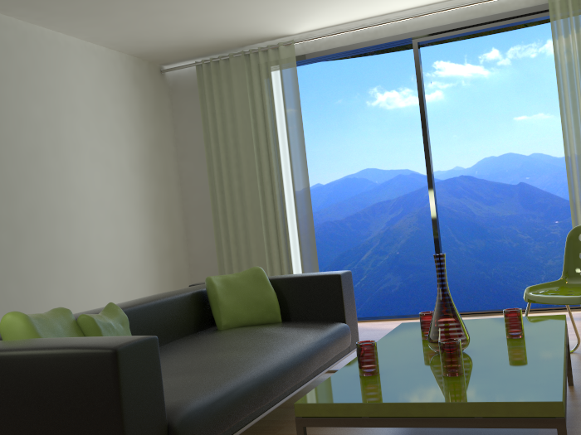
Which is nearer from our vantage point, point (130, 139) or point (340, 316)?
point (340, 316)

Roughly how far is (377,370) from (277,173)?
4.23 m

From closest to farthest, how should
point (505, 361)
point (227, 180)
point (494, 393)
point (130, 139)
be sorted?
point (494, 393) < point (505, 361) < point (130, 139) < point (227, 180)

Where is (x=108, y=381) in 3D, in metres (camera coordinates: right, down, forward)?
(-0.54, 0.48, 2.13)

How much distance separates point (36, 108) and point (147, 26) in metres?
1.14

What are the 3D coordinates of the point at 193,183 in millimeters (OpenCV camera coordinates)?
(-953, -335, 7219)

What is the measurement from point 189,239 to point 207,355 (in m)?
3.94

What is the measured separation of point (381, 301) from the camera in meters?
12.6

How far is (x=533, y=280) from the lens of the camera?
12.1 meters

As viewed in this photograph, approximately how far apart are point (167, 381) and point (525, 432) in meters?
1.44

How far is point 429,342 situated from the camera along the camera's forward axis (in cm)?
297

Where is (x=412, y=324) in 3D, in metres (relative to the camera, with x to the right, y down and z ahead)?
(0.63, 0.56, 3.86)

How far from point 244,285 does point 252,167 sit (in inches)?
106

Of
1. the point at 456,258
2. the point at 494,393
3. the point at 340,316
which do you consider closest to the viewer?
the point at 494,393

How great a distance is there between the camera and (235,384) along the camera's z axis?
2.81 meters

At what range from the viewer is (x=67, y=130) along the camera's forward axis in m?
5.67

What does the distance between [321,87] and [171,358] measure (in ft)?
32.1

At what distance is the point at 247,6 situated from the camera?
18.5 feet

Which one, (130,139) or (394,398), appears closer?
(394,398)

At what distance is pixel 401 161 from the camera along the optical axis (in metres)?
12.6

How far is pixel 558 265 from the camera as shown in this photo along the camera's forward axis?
11934 millimetres

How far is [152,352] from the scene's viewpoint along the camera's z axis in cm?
230
